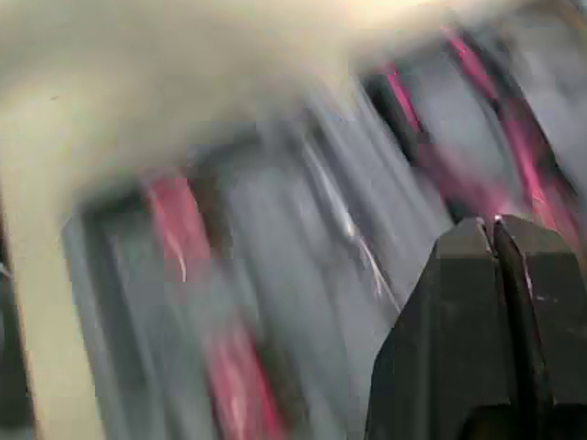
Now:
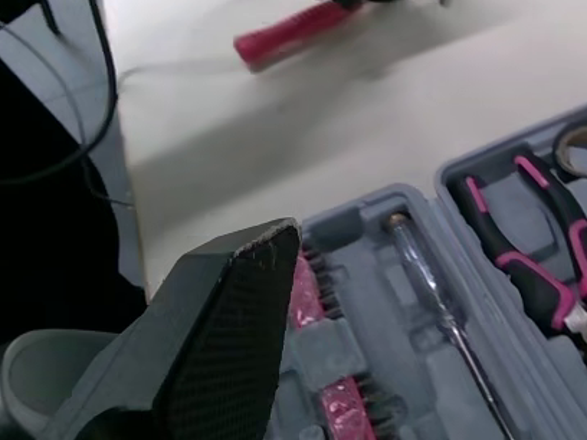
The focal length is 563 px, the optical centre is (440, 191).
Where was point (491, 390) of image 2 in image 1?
hidden
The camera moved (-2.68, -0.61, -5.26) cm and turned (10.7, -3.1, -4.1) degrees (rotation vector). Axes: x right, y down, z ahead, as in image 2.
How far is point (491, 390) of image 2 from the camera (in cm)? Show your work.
Same point in image 1: hidden, so can't triangulate
Estimated depth ≈ 23.9 cm
